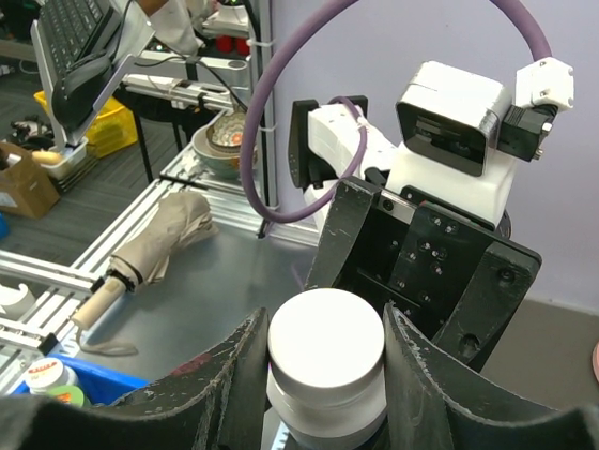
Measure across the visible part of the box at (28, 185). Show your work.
Real size ~ 30.1 cm
Endpoints: (28, 151), (28, 216)
Size in the image = 216 - 151 = 65 px
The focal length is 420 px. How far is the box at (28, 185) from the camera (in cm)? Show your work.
Distance from the camera = focal length * real size / size in the image = 420 * 30.1 / 65 = 194.5 cm
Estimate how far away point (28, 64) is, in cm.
285.3
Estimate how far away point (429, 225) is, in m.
0.20
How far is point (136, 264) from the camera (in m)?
0.69
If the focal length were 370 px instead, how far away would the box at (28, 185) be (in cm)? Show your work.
Distance from the camera = focal length * real size / size in the image = 370 * 30.1 / 65 = 171.3 cm
